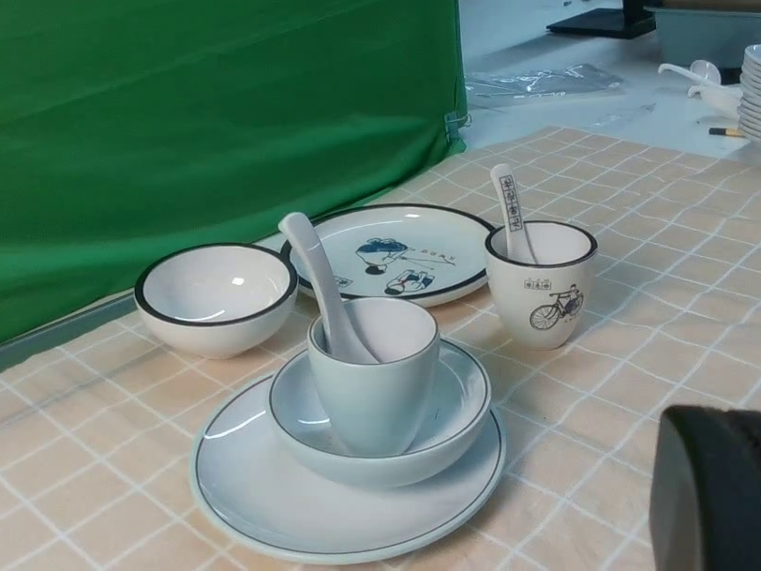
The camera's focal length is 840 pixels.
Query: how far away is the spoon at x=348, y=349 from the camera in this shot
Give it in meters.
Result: The camera is 0.480 meters from the spoon at x=348, y=349.
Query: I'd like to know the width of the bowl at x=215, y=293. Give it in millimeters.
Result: 108 millimeters, roughly.
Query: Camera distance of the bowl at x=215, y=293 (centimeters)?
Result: Approximately 63.3 centimeters.
